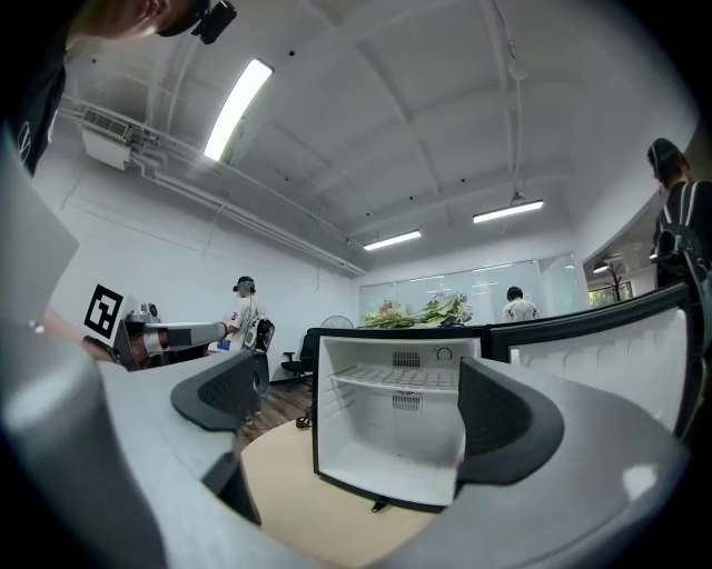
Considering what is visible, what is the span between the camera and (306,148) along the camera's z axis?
7.685ft

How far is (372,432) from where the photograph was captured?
1.613 ft

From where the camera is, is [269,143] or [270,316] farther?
[270,316]

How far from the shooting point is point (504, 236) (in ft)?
10.740

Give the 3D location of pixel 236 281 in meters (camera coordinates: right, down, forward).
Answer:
(-2.118, 0.026, 2.625)

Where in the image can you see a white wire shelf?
(406, 378)

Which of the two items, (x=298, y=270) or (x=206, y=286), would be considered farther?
(x=298, y=270)

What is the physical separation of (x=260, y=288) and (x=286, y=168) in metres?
2.345

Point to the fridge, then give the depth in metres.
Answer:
(389, 418), 0.483 metres

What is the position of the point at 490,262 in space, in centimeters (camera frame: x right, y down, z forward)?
(323.1, -42.1, 340.7)

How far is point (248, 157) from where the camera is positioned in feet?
7.569

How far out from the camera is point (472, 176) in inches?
102.88

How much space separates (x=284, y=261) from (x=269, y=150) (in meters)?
2.195

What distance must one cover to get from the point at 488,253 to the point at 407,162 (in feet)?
9.410

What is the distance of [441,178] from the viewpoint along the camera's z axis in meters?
2.819

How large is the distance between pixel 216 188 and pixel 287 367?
11.478ft

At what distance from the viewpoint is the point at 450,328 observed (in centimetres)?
30.9

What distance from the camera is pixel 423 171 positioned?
2743 millimetres

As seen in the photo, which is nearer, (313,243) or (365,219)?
(313,243)
